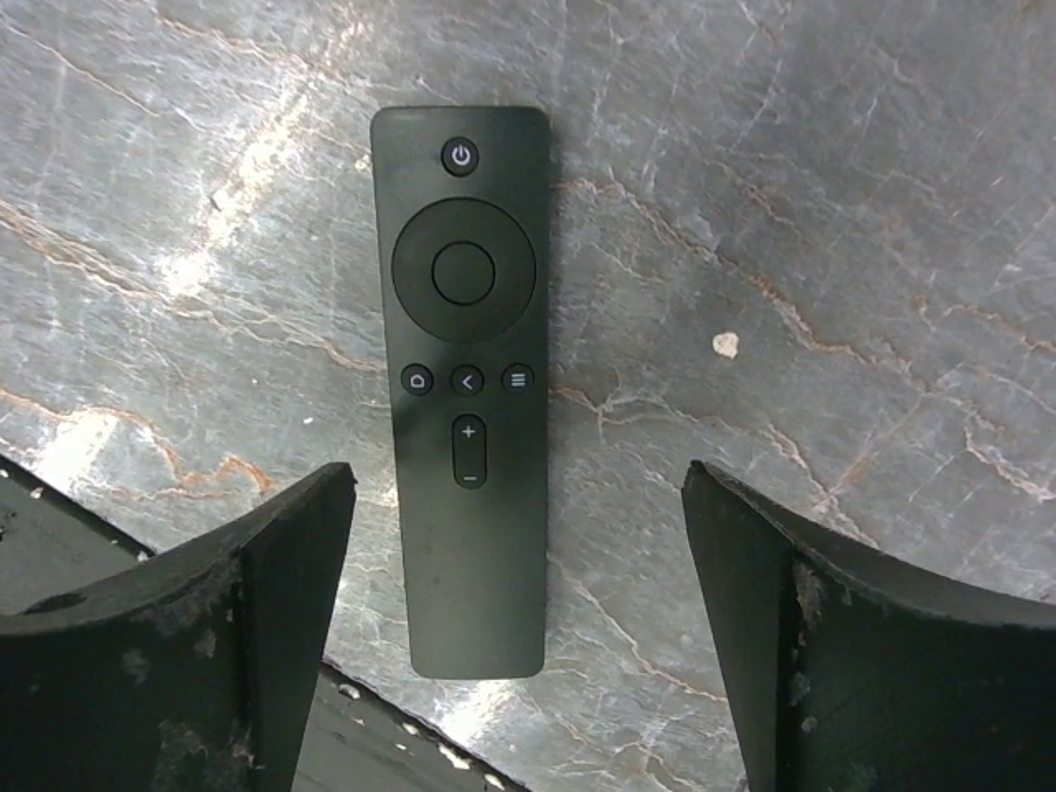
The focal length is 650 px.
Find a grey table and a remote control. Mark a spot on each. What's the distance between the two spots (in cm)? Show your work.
Grey table: pixel (858, 248), depth ≈ 15.5 cm
Remote control: pixel (464, 330), depth ≈ 14.8 cm
Offset in the image plane ≈ 9.7 cm
Depth offset = 15.5 − 14.8 = 0.7 cm
Straight-line distance = √(offset in the image plane² + depth offset²) = √(9.7² + 0.7²) = 9.7 cm
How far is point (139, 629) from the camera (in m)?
0.066
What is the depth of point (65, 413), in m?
0.168
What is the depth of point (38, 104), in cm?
14.3
